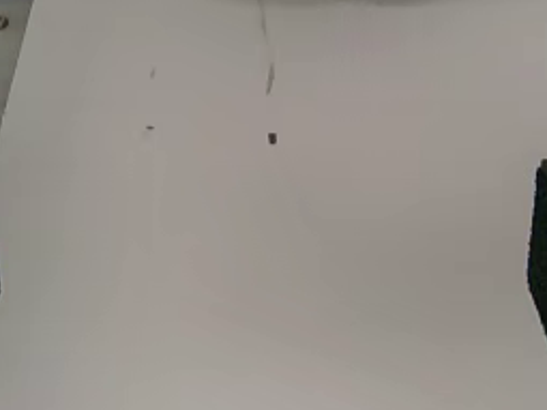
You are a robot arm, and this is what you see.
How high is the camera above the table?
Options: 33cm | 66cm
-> 33cm
